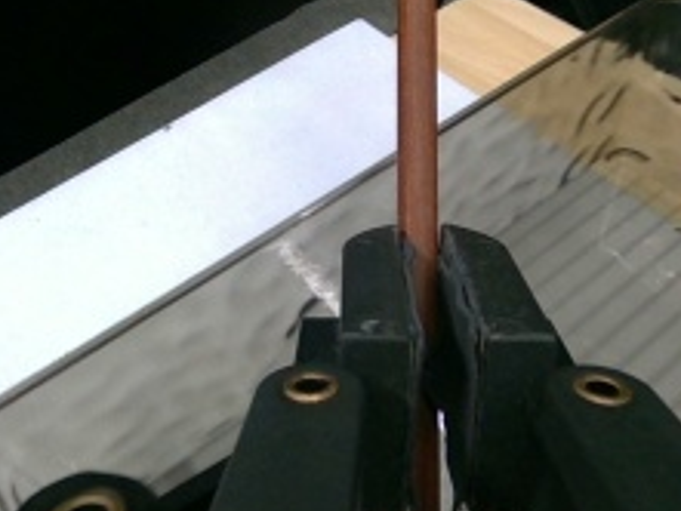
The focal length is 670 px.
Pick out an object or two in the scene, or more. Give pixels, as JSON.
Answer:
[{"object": "chopstick", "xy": [417, 47]}]

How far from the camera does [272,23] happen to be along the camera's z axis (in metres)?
1.232

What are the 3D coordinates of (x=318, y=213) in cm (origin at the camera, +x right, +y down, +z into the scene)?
(-0.6, -1.2, 19.1)

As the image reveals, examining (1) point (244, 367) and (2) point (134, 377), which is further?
(1) point (244, 367)

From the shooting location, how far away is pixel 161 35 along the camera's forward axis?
1079 millimetres

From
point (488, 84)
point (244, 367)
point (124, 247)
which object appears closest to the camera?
point (244, 367)

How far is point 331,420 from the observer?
6.4 centimetres

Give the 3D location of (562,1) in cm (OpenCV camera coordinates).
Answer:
(39.1, -44.9, 115.6)

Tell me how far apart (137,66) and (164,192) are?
0.860 m

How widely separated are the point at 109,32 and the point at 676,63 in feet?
3.090

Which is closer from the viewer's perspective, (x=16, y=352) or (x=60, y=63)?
(x=16, y=352)

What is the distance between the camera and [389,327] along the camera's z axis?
74mm

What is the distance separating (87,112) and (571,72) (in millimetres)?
979

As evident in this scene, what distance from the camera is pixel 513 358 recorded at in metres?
0.072

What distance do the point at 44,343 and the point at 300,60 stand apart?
0.184 m

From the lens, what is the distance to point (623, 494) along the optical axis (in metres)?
0.054

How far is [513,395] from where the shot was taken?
7.3 cm

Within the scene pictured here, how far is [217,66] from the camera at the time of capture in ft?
4.012
